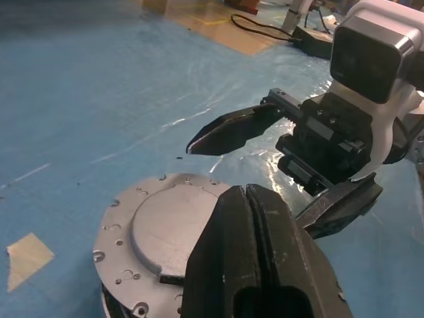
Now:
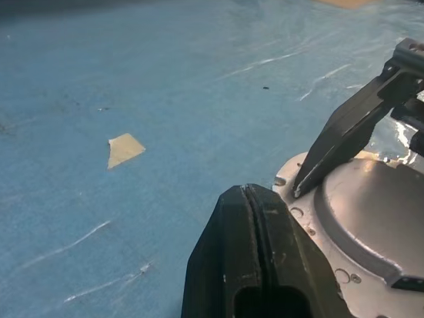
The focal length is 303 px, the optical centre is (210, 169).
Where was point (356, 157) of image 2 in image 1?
hidden
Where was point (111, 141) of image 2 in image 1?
[10, 248]
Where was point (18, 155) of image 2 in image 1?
out of view
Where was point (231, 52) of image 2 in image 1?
[142, 110]
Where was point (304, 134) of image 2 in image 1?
hidden
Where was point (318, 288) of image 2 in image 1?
on the gripper
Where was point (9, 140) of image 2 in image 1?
out of view
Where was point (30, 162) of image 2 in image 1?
out of view
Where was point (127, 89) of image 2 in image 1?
[26, 166]
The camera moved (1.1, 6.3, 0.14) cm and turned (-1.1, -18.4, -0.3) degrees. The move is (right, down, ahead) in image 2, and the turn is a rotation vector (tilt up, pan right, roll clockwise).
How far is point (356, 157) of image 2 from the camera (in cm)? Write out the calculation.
Same point in image 1: hidden, so can't triangulate
Depth by eye ≈ 14.3 cm
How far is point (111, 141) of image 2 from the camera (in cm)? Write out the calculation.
Same point in image 1: (10, 248)
Lens distortion: small
Without the rotation = (10, 248) rotated by (1.1, 18.4, 0.3) degrees = (129, 231)
Shift in y = 231 - 141 = 90 px
Pixels from centre = 231 - 169 = 62 px
Depth = (focal length * move down - pixels from centre * move ahead) / shift = (303 * 6.3 - 62 * 0.14) / 90 = (1908.9 - 8.68) / 90 = 1900.22 / 90 = 21.1 cm
